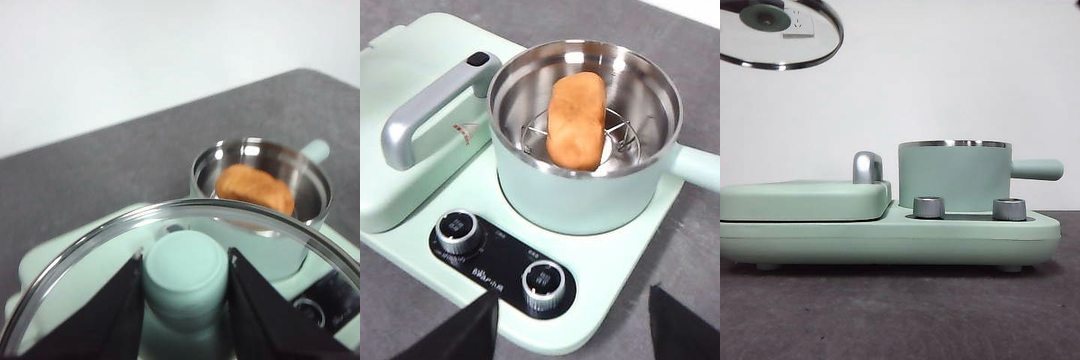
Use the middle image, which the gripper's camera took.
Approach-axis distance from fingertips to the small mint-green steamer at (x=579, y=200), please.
Roughly 18.7 cm.
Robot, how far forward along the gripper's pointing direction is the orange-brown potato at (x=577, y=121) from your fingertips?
Roughly 21.7 cm.
